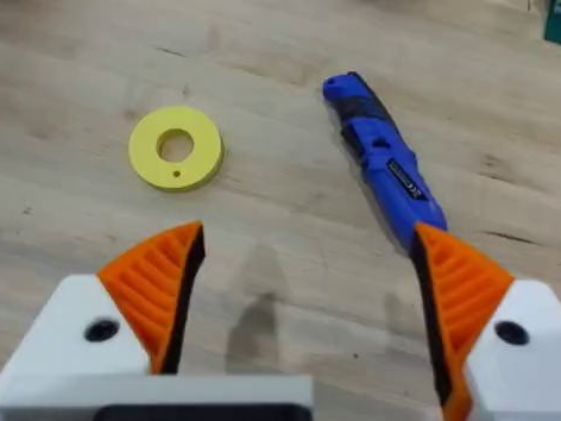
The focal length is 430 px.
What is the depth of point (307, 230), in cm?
42.8
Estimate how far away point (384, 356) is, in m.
0.398
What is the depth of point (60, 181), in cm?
42.7
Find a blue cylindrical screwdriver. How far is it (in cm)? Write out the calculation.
Location: (382, 161)
Endpoints: (360, 170), (407, 146)
Apparent size = √((407 − 360)² + (170 − 146)²) = 53 px
Physical size ≈ 4.7 cm
Depth = focal length × physical size ÷ apparent size = 430 × 4.7 ÷ 53 = 38.1 cm
